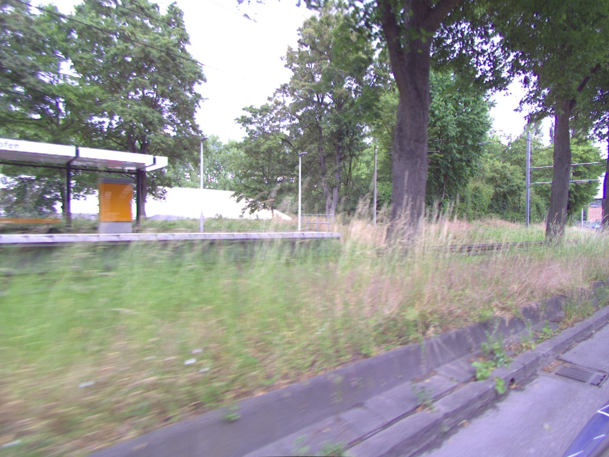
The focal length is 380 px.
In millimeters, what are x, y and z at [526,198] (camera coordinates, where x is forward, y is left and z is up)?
(44725, -26325, 3412)

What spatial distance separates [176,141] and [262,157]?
5.07m

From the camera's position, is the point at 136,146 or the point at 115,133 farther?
the point at 136,146

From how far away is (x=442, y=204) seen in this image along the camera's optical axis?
102 feet

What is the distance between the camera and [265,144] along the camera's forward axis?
71.0ft

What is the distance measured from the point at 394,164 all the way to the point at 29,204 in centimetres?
1611

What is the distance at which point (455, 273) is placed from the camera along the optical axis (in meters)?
5.13

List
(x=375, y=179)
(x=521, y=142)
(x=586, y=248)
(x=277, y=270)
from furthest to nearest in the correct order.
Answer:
1. (x=521, y=142)
2. (x=586, y=248)
3. (x=277, y=270)
4. (x=375, y=179)

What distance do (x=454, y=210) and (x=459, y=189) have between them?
1.77 m

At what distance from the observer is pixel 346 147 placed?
2304cm

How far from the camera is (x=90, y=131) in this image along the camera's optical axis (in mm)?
21047

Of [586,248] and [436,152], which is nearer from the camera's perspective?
[586,248]

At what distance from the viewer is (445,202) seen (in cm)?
3075

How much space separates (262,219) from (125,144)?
9.23 m

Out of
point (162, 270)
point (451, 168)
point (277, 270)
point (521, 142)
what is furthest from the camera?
point (521, 142)

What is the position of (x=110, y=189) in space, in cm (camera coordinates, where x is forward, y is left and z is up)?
(1406, 721, 141)

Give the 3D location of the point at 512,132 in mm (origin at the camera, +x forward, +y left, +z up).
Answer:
(52953, -29277, 13045)

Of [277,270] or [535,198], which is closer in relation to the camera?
[277,270]

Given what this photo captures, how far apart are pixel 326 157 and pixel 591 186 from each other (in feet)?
172

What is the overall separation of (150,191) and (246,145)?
24.8ft

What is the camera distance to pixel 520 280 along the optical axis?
5.57 metres

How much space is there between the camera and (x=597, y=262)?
7.65 m

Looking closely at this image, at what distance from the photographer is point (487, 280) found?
533 centimetres
